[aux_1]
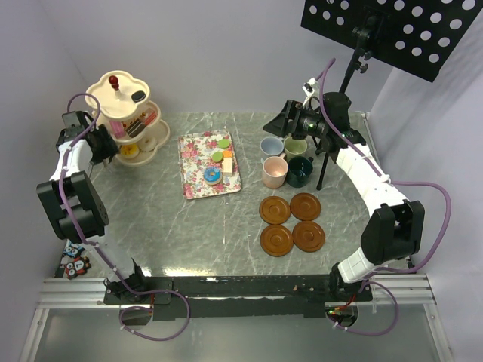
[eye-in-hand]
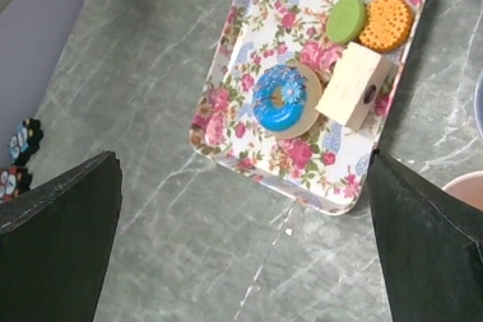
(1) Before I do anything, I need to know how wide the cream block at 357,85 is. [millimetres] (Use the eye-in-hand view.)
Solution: About 41 millimetres.
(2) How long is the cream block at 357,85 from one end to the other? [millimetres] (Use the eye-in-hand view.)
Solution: I'd say 65 millimetres.
